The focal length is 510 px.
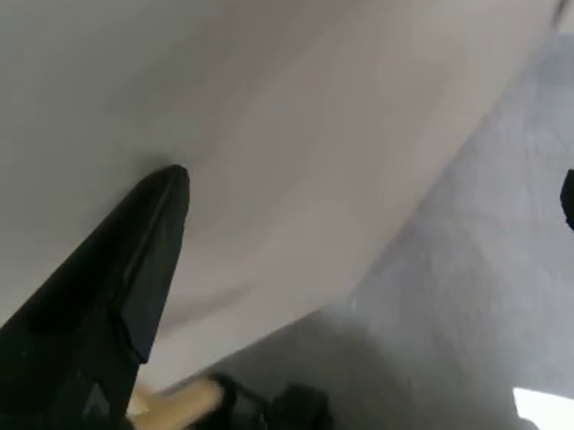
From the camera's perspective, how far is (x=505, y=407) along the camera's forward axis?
0.662 metres

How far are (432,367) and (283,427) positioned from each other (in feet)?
0.750

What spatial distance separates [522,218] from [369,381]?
0.323 meters

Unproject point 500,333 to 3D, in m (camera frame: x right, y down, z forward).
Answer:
(0.296, 0.164, 0.673)

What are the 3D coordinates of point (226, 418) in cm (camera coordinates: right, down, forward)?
(-6.9, 23.8, 60.9)

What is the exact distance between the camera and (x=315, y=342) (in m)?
0.754

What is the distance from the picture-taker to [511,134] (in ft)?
2.246

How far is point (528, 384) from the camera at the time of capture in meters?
0.658

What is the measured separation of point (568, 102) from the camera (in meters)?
0.656

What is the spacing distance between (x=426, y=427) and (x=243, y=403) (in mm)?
267

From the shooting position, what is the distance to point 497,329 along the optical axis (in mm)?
675

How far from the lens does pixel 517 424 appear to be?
655 mm

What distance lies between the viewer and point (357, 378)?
72.8 centimetres

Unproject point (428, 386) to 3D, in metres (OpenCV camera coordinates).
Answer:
(0.199, 0.241, 0.699)

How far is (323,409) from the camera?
0.656m
